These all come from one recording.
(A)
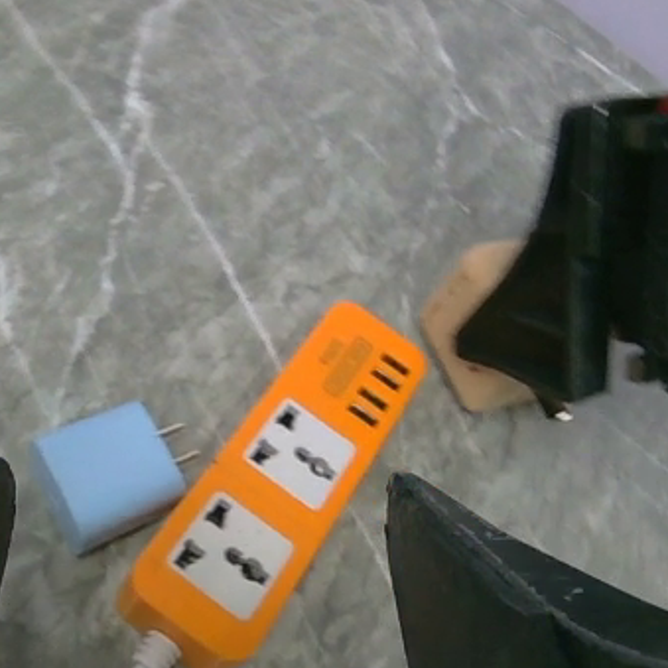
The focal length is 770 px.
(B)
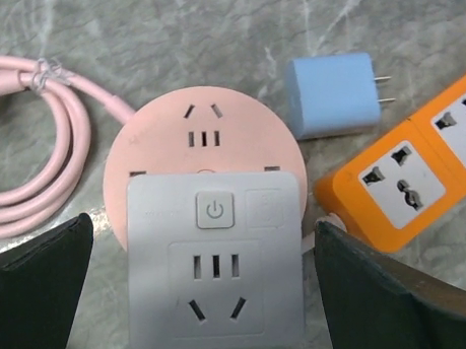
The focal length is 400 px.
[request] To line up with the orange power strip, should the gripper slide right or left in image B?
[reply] Right
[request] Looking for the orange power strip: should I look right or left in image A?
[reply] Left
